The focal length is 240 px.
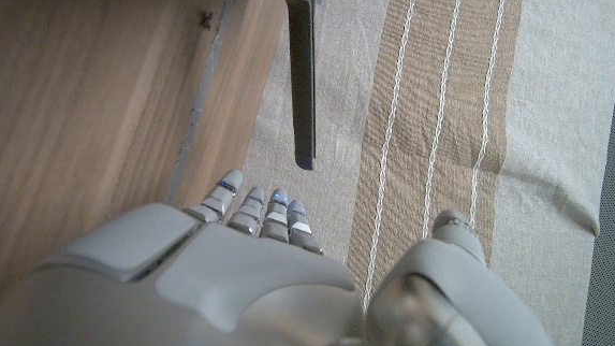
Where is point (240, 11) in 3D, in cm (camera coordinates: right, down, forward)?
(-7.6, -17.2, 28.3)

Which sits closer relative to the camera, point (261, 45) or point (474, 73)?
point (261, 45)

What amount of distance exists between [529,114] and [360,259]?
0.508m

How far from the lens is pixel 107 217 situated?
15.1cm

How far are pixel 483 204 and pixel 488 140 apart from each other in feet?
0.438

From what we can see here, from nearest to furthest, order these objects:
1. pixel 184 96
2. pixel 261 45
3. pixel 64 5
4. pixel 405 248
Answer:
pixel 64 5
pixel 184 96
pixel 261 45
pixel 405 248

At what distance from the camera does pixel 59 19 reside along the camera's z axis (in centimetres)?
10.0

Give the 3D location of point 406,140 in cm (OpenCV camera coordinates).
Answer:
(21.8, -6.6, 52.4)

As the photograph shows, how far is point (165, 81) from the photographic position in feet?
0.579

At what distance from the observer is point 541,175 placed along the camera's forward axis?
0.526 metres

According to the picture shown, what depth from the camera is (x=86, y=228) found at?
0.448 feet

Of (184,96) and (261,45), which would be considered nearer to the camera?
(184,96)

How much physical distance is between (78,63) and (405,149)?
52.1 cm

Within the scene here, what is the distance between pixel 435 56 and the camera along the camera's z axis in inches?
21.52

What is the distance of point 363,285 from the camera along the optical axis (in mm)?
484

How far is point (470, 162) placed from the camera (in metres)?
0.530

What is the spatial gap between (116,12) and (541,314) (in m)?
0.812
